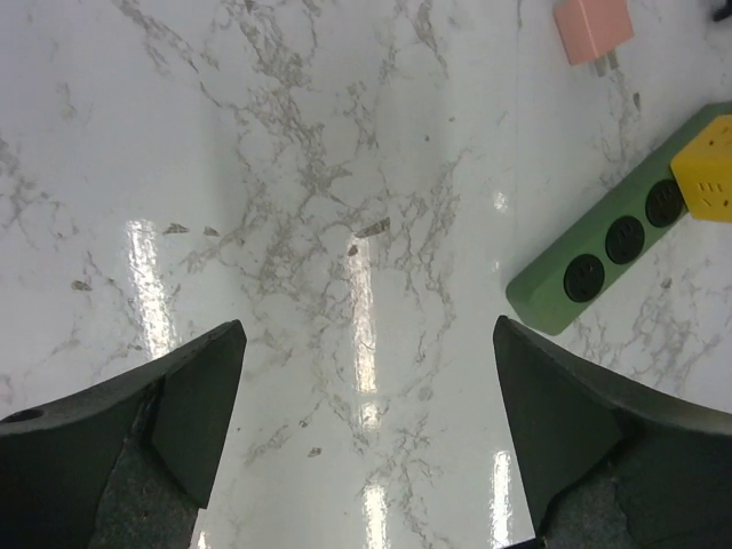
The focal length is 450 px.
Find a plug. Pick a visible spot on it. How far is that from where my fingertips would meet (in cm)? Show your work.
Where the fingertips would meet: pixel (367, 332), depth ≈ 14.9 cm
Plug: pixel (593, 25), depth ≈ 30.0 cm
Ahead = object depth - fingertip depth = 30.0 - 14.9 = 15.1 cm
Right of the fingertips ≈ 15.1 cm
Down from the fingertips ≈ -18.8 cm
Straight-line distance = √(ahead² + right² + down²) = √(15.1² + 15.1² + (-18.8)²) = 28.5 cm
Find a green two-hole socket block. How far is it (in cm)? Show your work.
Position in the image: (601, 246)
Edges: (609, 192), (655, 242)
Size in pixels = √((655 - 609)² + (242 - 192)²) = 68 px
True size ≈ 5.2 cm
Distance from the camera = focal length · true size / size in pixels = 450 · 5.2 / 68 = 34.4 cm
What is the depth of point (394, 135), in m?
0.299
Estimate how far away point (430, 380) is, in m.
0.345
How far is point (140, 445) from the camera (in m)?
0.084
